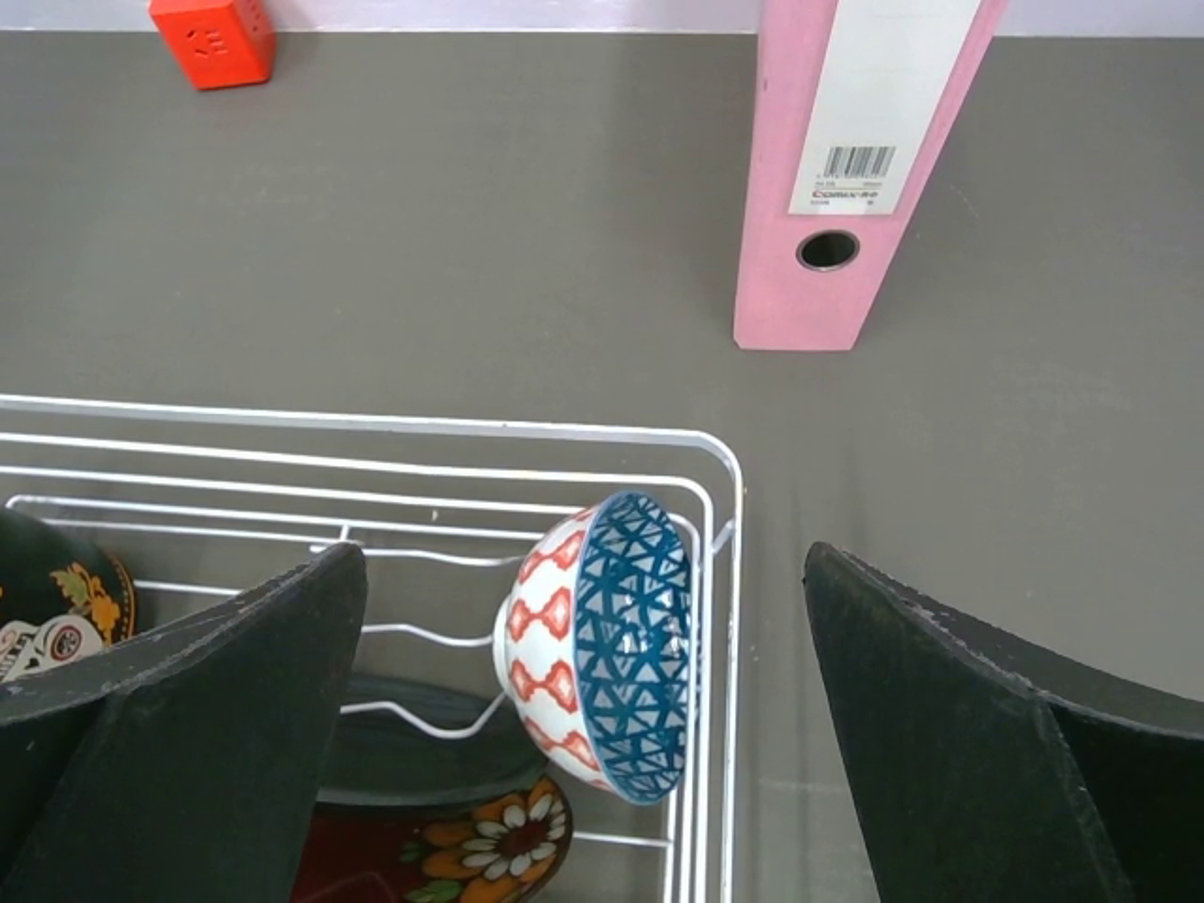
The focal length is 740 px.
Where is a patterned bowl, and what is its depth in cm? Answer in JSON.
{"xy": [591, 631], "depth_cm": 29.6}
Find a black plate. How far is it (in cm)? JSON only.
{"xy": [382, 766], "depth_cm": 24.5}
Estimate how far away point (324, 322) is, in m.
0.461
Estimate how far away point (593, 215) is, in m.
0.486
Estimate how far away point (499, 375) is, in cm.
43.7
